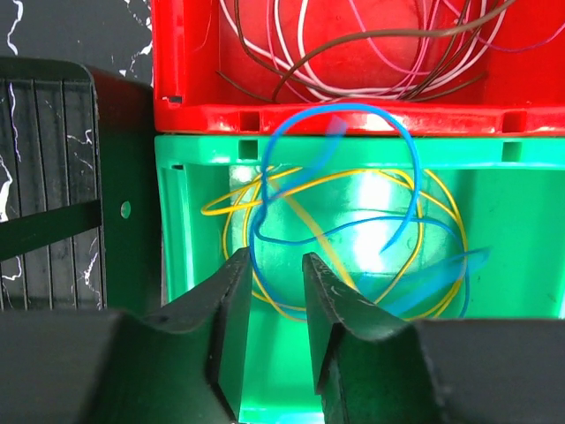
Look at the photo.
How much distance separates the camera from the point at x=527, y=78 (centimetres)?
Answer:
14.2
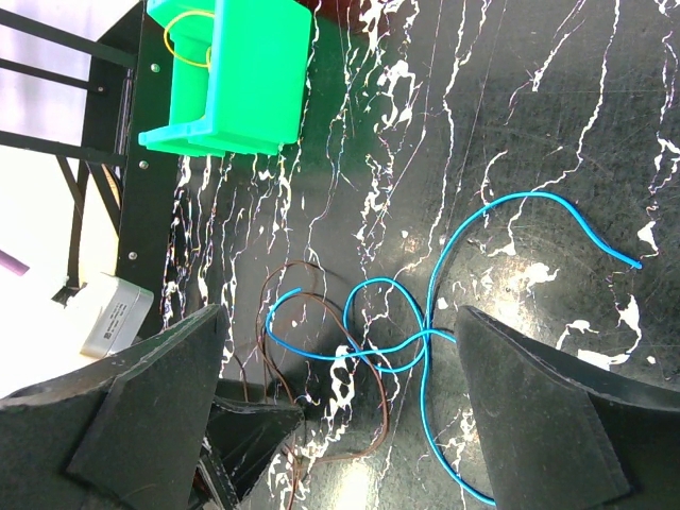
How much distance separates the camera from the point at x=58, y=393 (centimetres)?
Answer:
7.0
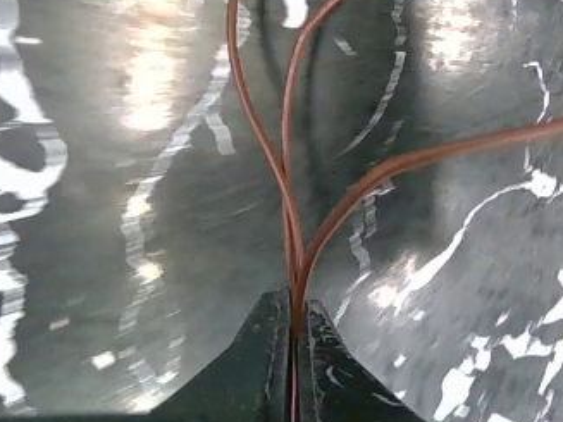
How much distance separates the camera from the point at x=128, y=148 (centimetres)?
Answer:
15.8
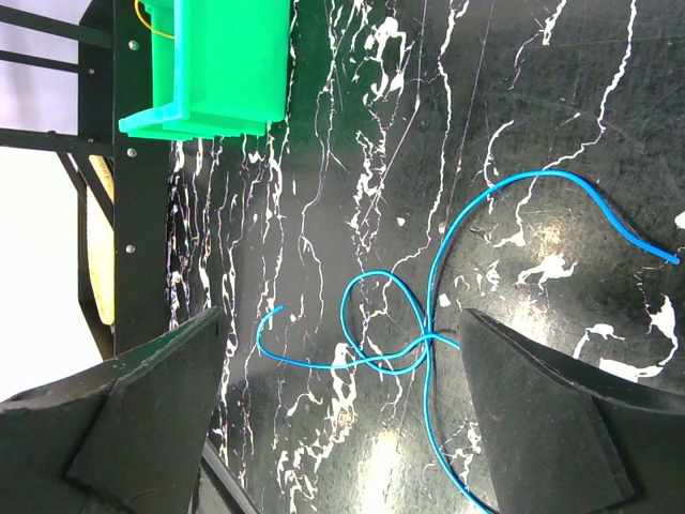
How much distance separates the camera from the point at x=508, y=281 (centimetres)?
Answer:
18.4
